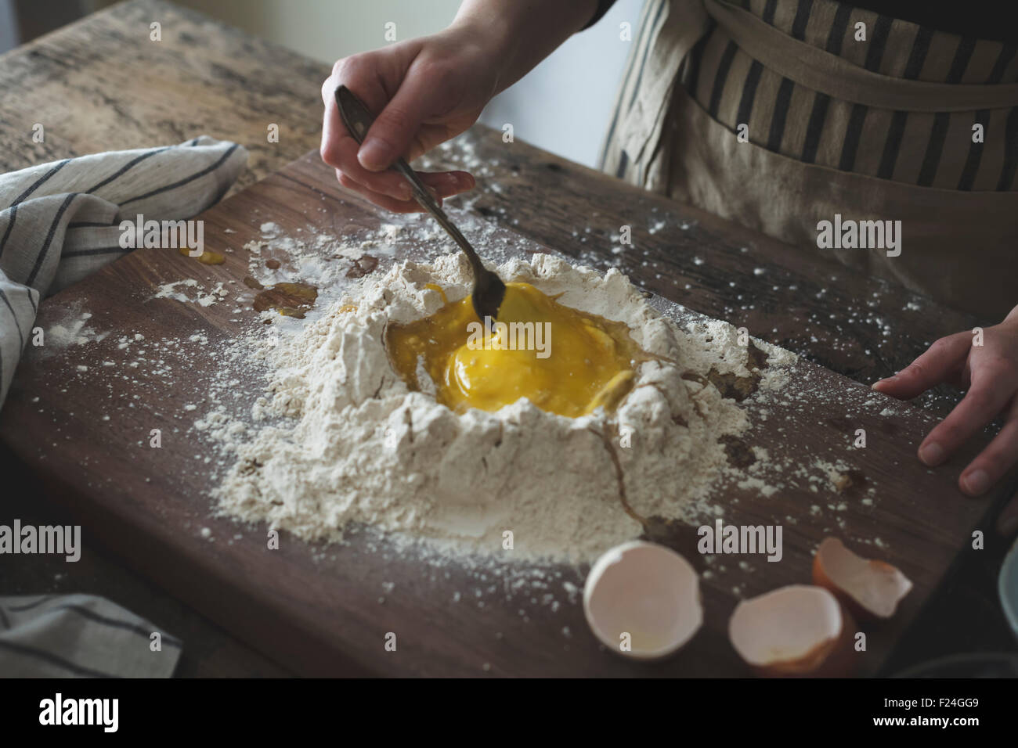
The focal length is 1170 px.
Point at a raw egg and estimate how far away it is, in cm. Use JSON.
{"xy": [518, 354], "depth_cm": 53.9}
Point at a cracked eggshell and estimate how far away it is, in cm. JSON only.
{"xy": [794, 633], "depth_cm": 46.3}
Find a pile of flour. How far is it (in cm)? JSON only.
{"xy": [479, 456], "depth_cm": 50.0}
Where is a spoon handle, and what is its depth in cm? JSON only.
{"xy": [421, 193], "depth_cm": 55.6}
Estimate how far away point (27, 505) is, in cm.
53.6
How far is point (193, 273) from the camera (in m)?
0.616
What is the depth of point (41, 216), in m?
0.592
